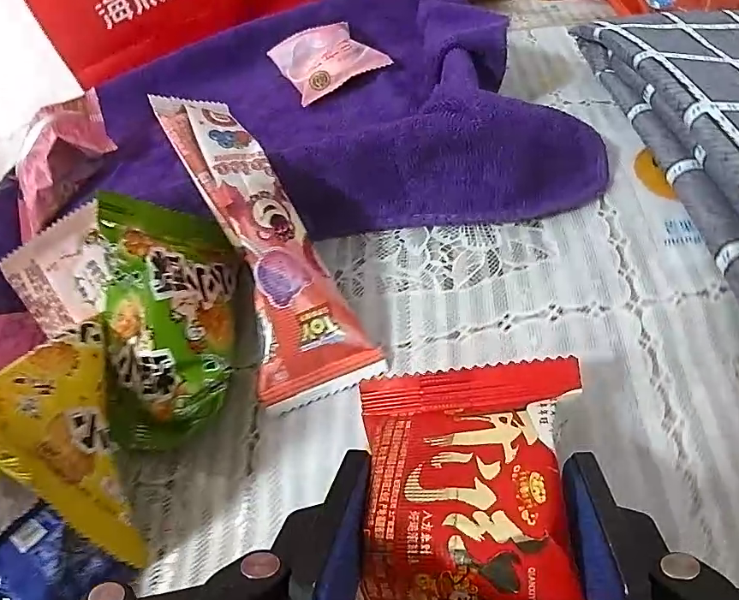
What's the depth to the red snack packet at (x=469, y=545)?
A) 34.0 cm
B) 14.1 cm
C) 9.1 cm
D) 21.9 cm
C
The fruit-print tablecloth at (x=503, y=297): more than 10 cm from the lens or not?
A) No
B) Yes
B
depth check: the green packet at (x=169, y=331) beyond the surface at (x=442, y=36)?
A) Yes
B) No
B
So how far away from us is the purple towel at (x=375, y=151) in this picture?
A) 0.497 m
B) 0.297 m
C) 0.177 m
C
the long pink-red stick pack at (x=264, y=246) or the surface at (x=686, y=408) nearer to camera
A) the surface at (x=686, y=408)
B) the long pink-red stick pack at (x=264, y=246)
A
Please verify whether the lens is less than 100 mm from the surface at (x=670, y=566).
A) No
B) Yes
B
